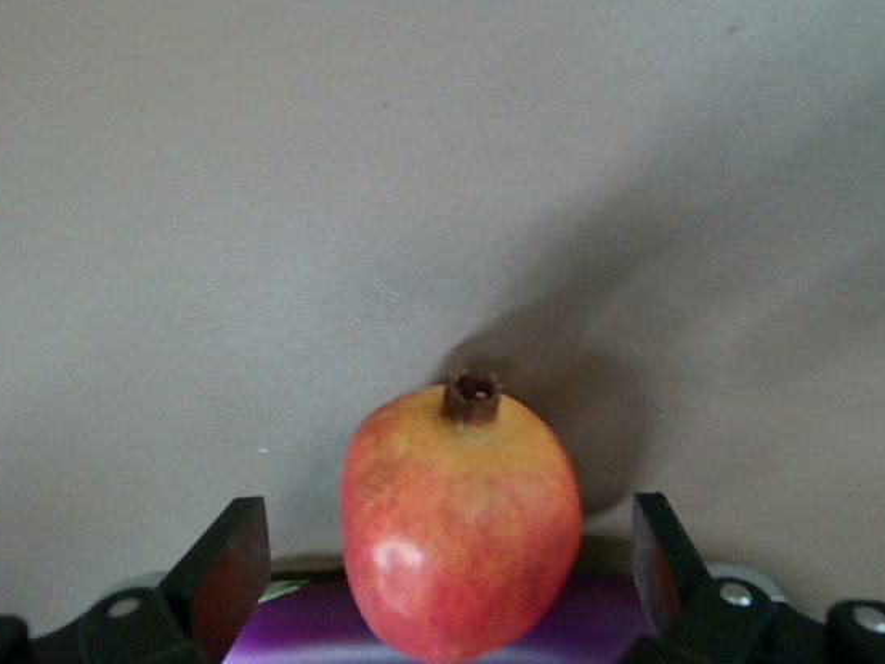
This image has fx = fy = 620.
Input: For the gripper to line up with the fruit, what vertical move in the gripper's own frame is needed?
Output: 0.004m up
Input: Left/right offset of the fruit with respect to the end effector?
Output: 0.002m right
